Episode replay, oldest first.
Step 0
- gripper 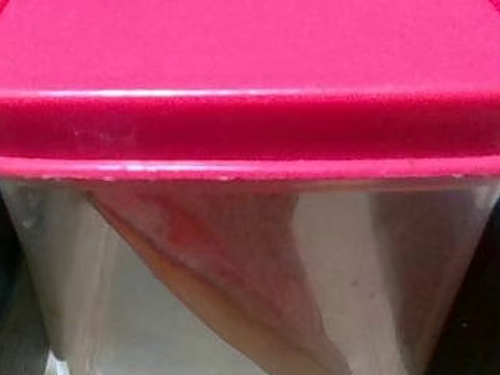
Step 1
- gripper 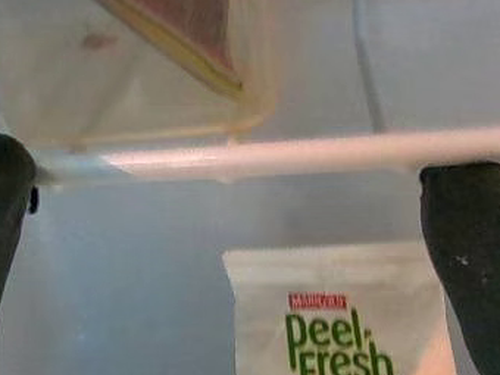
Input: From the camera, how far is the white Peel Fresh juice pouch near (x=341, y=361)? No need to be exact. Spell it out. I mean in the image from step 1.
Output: Nineteen centimetres
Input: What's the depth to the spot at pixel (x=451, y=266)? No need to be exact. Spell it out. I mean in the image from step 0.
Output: Seven centimetres
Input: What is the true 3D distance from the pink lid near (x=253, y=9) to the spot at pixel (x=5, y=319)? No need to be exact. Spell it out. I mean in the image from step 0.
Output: Four centimetres
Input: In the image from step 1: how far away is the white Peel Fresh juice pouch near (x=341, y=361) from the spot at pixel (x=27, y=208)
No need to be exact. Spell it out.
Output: Twelve centimetres
